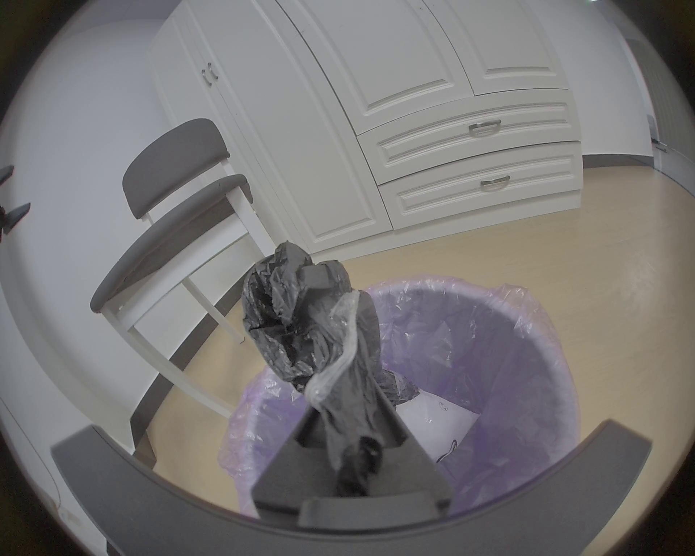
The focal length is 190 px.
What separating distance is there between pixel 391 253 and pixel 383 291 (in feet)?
1.948

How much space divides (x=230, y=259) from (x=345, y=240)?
805 mm

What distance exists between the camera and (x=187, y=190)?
2.795 feet

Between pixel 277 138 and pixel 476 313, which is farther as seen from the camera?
pixel 277 138

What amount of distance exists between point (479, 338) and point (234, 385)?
2.198ft

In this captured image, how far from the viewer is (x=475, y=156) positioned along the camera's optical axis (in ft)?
1.504

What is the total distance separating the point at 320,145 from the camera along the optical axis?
57.1 cm

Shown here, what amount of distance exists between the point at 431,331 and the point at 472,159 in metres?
0.613

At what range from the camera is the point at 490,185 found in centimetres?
49.8

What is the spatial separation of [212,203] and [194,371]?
854mm

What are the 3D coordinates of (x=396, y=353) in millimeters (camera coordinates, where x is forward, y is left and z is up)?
(191, -53, -80)

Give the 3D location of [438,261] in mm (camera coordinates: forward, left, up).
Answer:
(576, -298, 56)

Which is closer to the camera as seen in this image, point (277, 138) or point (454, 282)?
point (454, 282)

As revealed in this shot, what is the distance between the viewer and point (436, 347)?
6.52 inches

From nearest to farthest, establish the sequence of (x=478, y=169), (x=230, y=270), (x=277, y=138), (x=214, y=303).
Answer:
(x=478, y=169)
(x=277, y=138)
(x=214, y=303)
(x=230, y=270)

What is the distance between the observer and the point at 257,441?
0.363 ft

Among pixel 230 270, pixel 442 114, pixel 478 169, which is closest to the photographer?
pixel 442 114

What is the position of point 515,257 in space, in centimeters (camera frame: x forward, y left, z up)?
(42.5, -47.9, 5.9)

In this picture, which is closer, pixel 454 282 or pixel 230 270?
pixel 454 282

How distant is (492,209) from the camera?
55.2cm

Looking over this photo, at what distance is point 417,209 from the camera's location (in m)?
0.634

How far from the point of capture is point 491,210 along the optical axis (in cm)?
55.6

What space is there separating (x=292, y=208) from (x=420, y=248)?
1.808 feet
